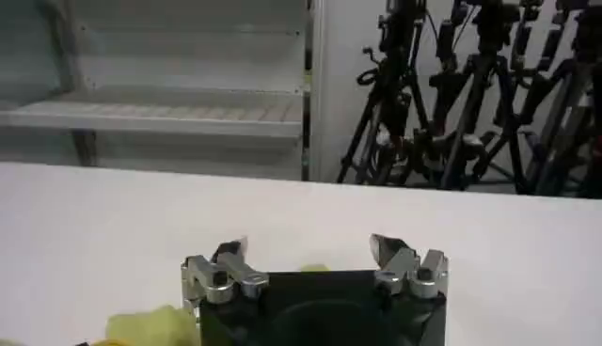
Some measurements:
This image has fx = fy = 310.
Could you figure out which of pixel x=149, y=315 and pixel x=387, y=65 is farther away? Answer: Pixel x=387, y=65.
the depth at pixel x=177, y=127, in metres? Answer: 0.846 metres.
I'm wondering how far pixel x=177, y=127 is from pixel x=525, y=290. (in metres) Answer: 0.830 metres.
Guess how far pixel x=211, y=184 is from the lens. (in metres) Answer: 0.383 metres.
